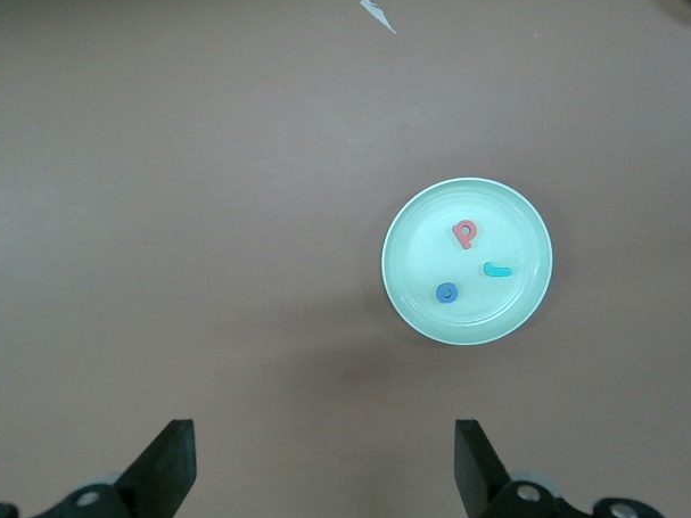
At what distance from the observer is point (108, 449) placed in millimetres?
599

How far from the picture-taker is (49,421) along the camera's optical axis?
23.60 inches

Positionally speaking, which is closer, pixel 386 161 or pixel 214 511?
pixel 386 161

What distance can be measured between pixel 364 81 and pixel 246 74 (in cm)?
14.0

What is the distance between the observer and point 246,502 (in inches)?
23.44

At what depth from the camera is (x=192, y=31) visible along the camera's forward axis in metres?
0.521

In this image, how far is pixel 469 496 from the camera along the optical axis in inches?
5.12

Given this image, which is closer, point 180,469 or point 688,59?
point 180,469

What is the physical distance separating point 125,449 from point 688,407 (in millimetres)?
733

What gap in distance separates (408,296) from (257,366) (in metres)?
0.213

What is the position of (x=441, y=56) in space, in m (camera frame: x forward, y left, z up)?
(0.506, -0.111, 0.234)

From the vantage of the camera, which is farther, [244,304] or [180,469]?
[244,304]

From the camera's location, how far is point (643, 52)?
49.0 centimetres

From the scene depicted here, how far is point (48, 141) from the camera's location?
55.0 centimetres

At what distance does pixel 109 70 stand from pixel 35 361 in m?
0.390

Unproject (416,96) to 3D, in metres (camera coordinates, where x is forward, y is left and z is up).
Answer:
(0.514, -0.083, 0.190)

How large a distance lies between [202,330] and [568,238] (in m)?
0.470

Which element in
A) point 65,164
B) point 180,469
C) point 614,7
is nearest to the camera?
point 180,469

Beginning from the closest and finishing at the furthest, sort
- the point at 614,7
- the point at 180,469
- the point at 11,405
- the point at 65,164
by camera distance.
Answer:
the point at 180,469
the point at 614,7
the point at 65,164
the point at 11,405

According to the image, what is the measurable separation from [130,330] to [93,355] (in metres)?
0.063

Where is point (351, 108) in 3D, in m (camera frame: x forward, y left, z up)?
(0.521, -0.007, 0.177)

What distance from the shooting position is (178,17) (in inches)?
20.49

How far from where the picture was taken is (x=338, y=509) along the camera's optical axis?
0.587 meters
